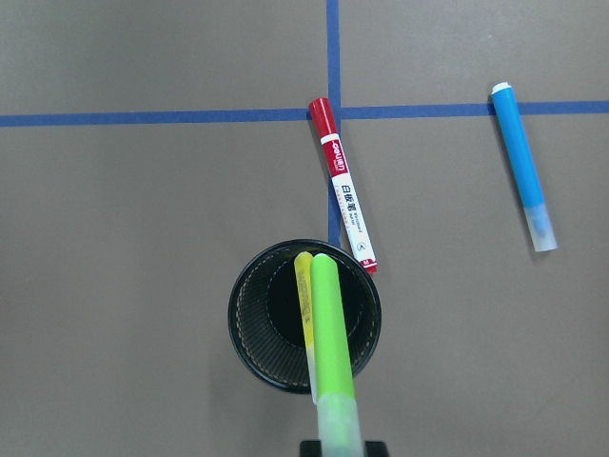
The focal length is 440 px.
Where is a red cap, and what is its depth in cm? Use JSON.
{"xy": [320, 109], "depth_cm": 37.2}
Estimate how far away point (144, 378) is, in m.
0.382
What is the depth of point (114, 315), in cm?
38.8
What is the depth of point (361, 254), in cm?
36.1
